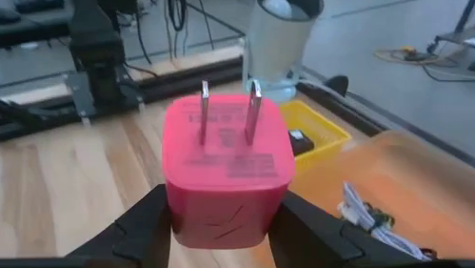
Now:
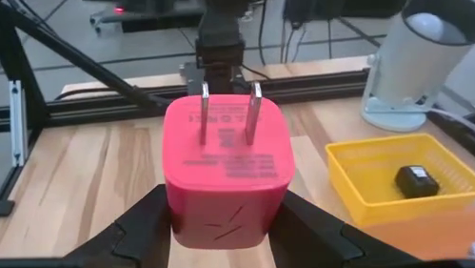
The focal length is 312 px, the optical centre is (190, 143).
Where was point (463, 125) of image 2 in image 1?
[323, 90]
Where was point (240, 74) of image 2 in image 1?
[126, 75]
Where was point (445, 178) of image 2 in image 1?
[316, 135]
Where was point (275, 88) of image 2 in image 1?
[164, 83]
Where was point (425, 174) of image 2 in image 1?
[301, 135]
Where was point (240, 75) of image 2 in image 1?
[127, 76]
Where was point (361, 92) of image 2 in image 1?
[240, 75]
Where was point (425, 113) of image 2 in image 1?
[295, 86]
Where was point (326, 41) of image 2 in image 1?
[210, 42]
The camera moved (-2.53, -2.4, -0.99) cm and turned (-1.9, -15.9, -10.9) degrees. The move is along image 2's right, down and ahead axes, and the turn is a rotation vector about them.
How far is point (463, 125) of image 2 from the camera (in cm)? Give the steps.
Same point in image 1: (323, 90)
Lens distortion: small
Corrected for the turn = (323, 90) rotated by (1.9, 15.9, 10.9) degrees = (454, 109)
Disparity in y = 109 - 125 = -16 px
Pixels from centre = 109 - 143 = -34 px
Depth = (focal length * move down - pixels from centre * move ahead) / disparity = (312 * (-2.4) - (-34) * (-0.99)) / (-16) = (-748.8 - 33.66) / (-16) = -782.46 / (-16) = 48.9 cm
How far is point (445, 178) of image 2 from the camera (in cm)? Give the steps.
Same point in image 1: (316, 135)
Lens distortion: small
Corrected for the turn = (316, 135) rotated by (1.9, 15.9, 10.9) degrees = (432, 160)
Disparity in y = 160 - 178 = -18 px
Pixels from centre = 160 - 143 = 17 px
Depth = (focal length * move down - pixels from centre * move ahead) / disparity = (312 * (-2.4) - 17 * (-0.99)) / (-18) = (-748.8 - (-16.83)) / (-18) = -731.97 / (-18) = 40.7 cm
